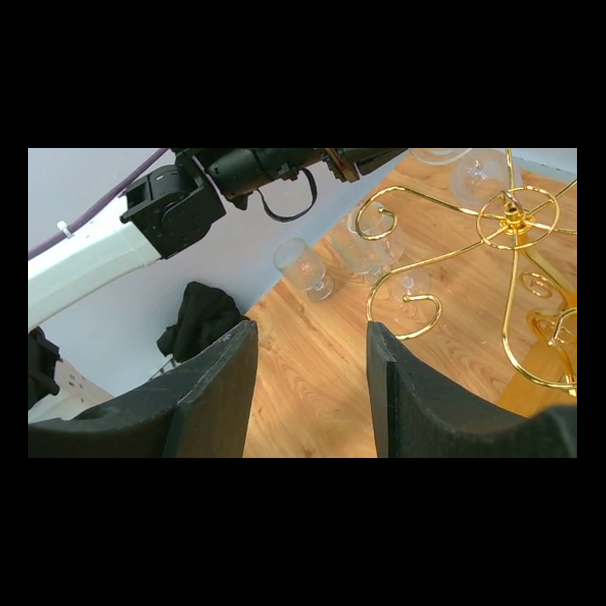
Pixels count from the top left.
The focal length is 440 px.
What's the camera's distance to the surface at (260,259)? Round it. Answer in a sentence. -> The surface at (260,259) lies at roughly 94 cm from the camera.
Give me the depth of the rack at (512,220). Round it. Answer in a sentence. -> Looking through the camera, the rack at (512,220) is about 30 cm away.
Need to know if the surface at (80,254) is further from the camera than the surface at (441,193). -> No.
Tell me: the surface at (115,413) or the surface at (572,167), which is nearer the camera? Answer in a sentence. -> The nearer to the camera, of the surface at (115,413) and the surface at (572,167), is the surface at (115,413).
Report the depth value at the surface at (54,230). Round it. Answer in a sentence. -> The surface at (54,230) appears at a camera distance of 72 cm.
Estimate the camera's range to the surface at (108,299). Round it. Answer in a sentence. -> The depth of the surface at (108,299) is 83 cm.
